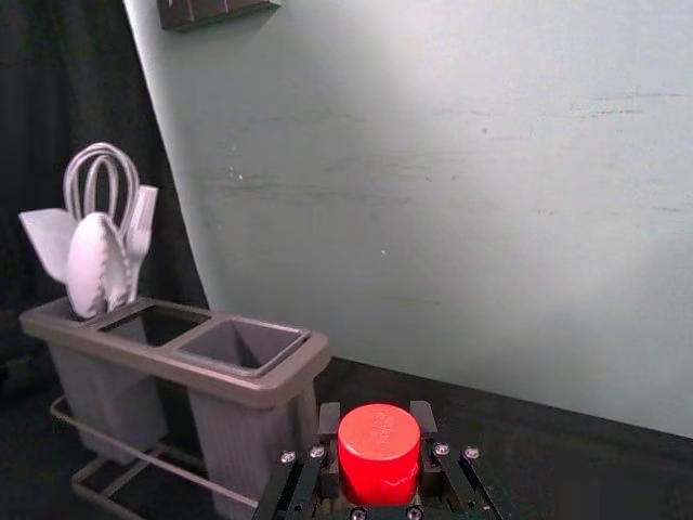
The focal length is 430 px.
measured depth of pixel (216, 404): 9.3 in.
pixel (667, 451)-to-pixel (467, 78) depth gap: 11.2 in.
closer to camera (pixel (195, 379) vs pixel (212, 244)): Pixel (195, 379).
proximity winner pixel (548, 60) vs pixel (487, 446): Pixel (487, 446).
d(pixel (467, 78), pixel (667, 451)): 20.7 in.
